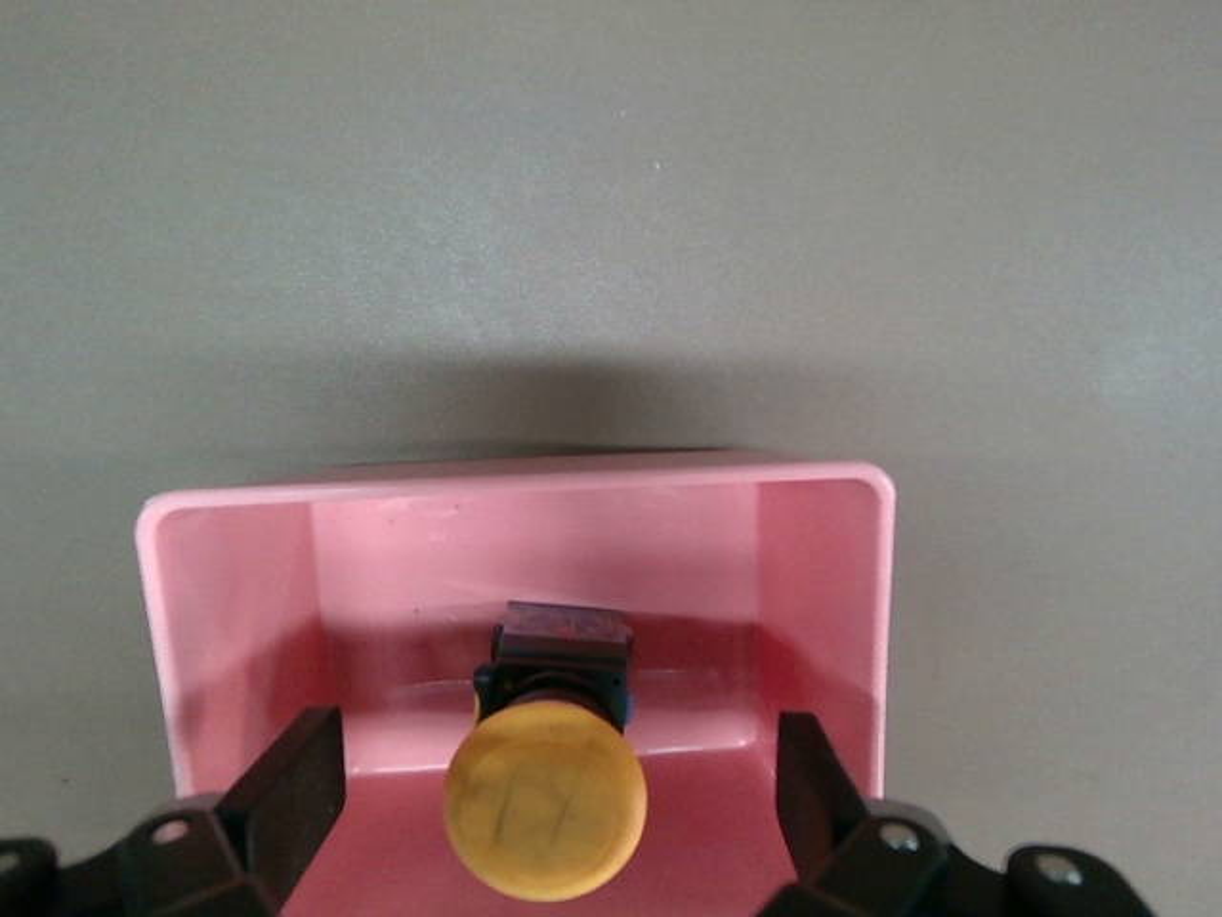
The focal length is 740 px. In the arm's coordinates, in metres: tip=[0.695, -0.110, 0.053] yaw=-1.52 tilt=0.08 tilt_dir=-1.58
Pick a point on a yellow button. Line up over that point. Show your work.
Yellow button: at (545, 797)
Where the gripper would land: (567, 730)
Offset right in the picture ≈ -0.005 m
Offset up in the picture ≈ 0.000 m
Picture right, in the arm's axes = (cos(yaw), sin(yaw)) = (cos(-1.52), sin(-1.52)) = (0.051, -0.999)
Picture up, in the arm's axes = (-sin(yaw), cos(yaw)) = (0.999, 0.051)
Move = offset right × picture right + offset up × picture up = -0.005 × (0.051, -0.999) + 0.000 × (0.999, 0.051) = (0.000, 0.005) m
Target = tip + move = (0.695, -0.110) + (0.000, 0.005) = (0.695, -0.105) m
Length of the move = √(0.000² + 0.005²) = 0.005 m
Lined up already (within 0.02 m)? 0.005 < 0.02, so yes
